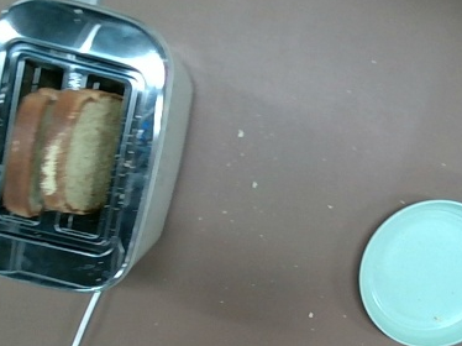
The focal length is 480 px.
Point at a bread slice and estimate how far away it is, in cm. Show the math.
Pixel: (82, 143)
Opposite edges: (70, 212), (90, 90)
Size in the image = √((90 - 70)² + (212 - 90)²) = 124 px
Physical size ≈ 10.1 cm
Depth = focal length × physical size / size in the image = 480 × 10.1 / 124 = 39.1 cm
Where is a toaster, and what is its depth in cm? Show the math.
Pixel: (57, 43)
Opposite edges: (51, 285), (100, 8)
Size in the image = √((100 - 51)² + (285 - 8)²) = 281 px
Physical size ≈ 24.2 cm
Depth = focal length × physical size / size in the image = 480 × 24.2 / 281 = 41.3 cm
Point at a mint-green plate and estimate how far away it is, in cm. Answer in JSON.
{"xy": [435, 261], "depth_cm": 62.9}
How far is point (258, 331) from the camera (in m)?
0.64
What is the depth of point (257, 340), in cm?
63.6
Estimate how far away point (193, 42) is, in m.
0.57
